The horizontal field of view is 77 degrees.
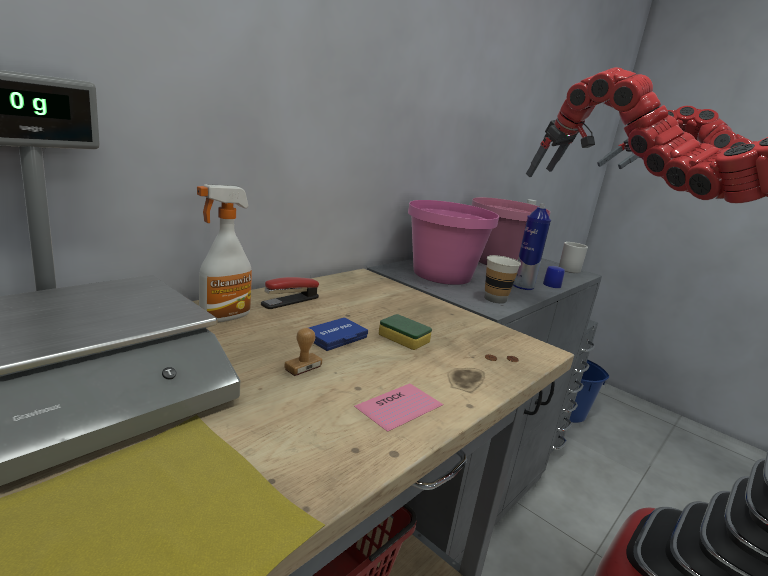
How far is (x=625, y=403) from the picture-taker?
106.32 inches

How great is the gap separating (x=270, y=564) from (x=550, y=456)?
1.956m

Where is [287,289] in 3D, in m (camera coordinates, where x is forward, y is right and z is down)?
(1.084, -0.218, 0.003)

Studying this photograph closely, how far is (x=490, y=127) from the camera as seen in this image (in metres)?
1.704

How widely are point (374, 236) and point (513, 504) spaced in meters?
1.179

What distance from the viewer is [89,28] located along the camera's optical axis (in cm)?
76.4

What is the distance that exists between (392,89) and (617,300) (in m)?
2.084

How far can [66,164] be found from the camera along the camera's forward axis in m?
0.799

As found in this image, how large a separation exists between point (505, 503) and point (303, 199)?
129.0 cm

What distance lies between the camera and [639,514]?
5.102ft

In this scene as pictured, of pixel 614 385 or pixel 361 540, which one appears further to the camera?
pixel 614 385

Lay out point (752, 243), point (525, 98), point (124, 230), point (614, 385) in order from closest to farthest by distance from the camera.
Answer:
point (124, 230) < point (525, 98) < point (752, 243) < point (614, 385)

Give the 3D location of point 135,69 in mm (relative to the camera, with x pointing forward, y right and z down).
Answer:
(829, -430, -378)

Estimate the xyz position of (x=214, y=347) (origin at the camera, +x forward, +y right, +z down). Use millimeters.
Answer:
(715, -252, 89)

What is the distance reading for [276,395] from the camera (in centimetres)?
74.6

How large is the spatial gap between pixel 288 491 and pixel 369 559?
1.724 ft

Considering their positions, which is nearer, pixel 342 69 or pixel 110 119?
pixel 110 119

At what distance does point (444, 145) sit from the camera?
154.0 centimetres

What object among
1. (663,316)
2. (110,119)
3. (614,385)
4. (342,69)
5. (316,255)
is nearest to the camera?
(110,119)

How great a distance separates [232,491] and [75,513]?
15.5cm

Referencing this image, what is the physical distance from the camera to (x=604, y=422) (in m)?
2.484

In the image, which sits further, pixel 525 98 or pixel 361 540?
pixel 525 98

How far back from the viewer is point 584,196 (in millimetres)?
2593
